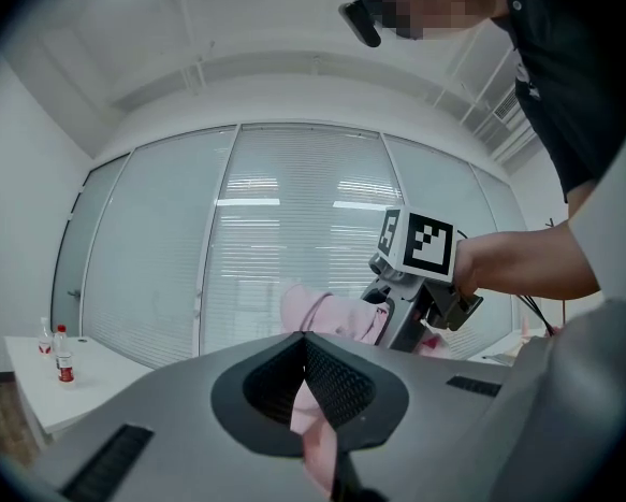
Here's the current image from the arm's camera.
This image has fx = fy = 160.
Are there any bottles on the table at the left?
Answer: Yes, there are bottles standing on the white table at the left.
What is the distance between the spot at column 260, row 208 and the blinds at column 281, row 244, measured point to point in cm? Just the number.
Answer: 23.7
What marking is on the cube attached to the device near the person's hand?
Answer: The white cube has black-and-white square markers that look like a blocky code.
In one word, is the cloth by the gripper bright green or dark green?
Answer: Pink
